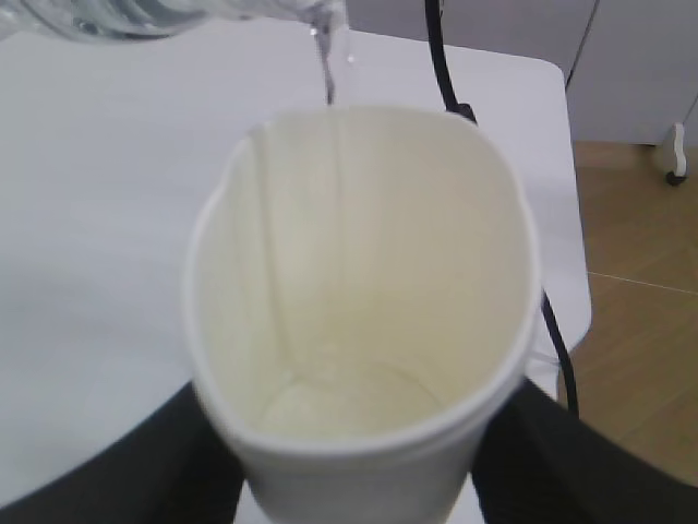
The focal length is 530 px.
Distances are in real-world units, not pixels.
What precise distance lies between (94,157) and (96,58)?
192 millimetres

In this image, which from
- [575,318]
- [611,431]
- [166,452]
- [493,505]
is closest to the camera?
[166,452]

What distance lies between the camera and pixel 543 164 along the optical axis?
0.454m

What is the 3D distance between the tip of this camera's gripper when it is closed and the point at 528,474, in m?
0.046

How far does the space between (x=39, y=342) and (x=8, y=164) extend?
0.634 feet

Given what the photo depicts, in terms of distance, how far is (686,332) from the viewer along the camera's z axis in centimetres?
116.8

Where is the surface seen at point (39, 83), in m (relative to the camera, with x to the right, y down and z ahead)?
(-0.297, -0.154, 0.520)

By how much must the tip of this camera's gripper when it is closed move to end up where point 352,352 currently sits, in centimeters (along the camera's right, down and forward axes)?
(-0.1, 0.0, 3.9)

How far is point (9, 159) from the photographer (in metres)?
0.427

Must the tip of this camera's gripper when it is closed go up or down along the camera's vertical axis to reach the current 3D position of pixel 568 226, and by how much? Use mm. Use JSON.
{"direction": "up", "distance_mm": 45}

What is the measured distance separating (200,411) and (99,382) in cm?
22.6

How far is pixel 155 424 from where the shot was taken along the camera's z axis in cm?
8.6

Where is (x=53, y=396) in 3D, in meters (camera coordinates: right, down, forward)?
(-0.151, 0.078, 0.276)

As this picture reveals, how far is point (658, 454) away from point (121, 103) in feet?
3.347

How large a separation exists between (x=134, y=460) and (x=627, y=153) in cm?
186.1

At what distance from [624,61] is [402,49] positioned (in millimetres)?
1123

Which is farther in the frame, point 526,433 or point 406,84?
point 406,84

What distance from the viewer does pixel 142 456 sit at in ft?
0.249

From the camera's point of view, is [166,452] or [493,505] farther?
[493,505]

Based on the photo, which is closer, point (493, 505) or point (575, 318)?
point (493, 505)

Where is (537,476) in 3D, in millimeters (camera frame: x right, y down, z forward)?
(27, 34, 78)

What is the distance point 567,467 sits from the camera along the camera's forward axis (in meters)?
0.073

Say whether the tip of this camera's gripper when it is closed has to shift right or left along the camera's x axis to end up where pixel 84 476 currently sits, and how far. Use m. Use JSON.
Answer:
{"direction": "left", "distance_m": 0.037}

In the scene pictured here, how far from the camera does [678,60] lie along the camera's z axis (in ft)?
4.719

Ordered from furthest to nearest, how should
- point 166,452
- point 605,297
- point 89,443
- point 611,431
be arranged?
point 605,297
point 611,431
point 89,443
point 166,452

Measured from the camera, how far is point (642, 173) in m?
1.607

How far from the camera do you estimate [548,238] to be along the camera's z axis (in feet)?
1.258
